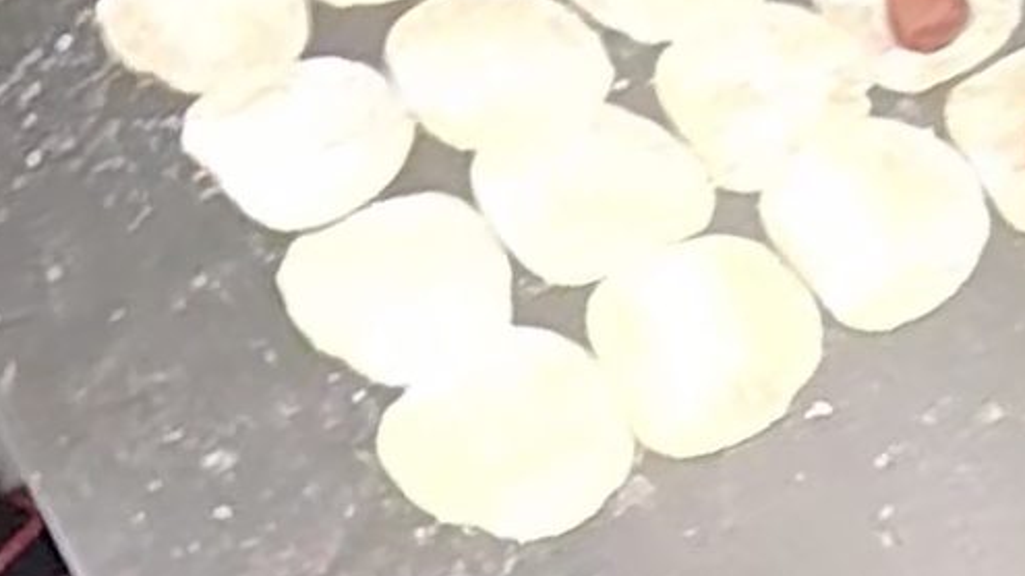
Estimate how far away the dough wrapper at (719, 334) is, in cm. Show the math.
Edge pixels: (611, 391), (810, 291)
True size ≈ 7.8 cm
Apparent size = √((810 − 611)² + (391 − 291)²) = 223 px
Focal length ≈ 1650 px
Distance = focal length × true size ÷ apparent size = 1650 × 7.8 ÷ 223 = 57.7 cm
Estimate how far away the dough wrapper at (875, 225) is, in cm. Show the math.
Edge pixels: (817, 134), (949, 301)
True size ≈ 7.9 cm
Apparent size = √((949 − 817)² + (301 − 134)²) = 213 px
Distance = focal length × true size ÷ apparent size = 1650 × 7.9 ÷ 213 = 61.2 cm
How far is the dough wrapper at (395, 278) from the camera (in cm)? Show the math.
Edge pixels: (302, 336), (501, 247)
True size ≈ 7.8 cm
Apparent size = √((501 − 302)² + (336 − 247)²) = 218 px
Distance = focal length × true size ÷ apparent size = 1650 × 7.8 ÷ 218 = 59.0 cm
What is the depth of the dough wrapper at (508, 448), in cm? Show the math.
Edge pixels: (410, 503), (609, 387)
True size ≈ 7.7 cm
Apparent size = √((609 − 410)² + (503 − 387)²) = 230 px
Distance = focal length × true size ÷ apparent size = 1650 × 7.7 ÷ 230 = 55.2 cm
